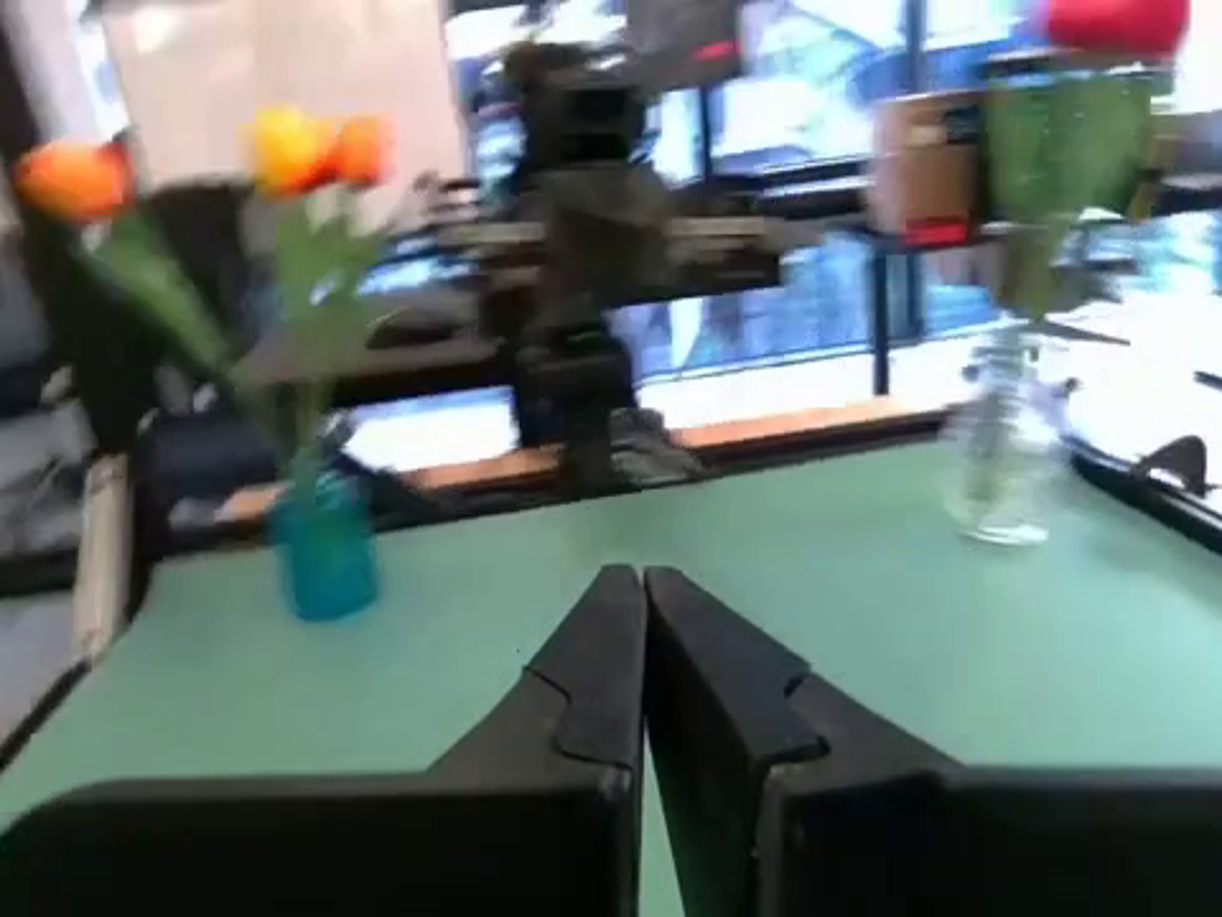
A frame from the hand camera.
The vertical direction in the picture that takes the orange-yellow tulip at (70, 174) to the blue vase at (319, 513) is down.
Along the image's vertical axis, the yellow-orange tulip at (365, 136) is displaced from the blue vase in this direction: up.
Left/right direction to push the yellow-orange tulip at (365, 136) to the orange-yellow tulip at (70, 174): left.
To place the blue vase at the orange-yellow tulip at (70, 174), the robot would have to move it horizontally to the left in the image.
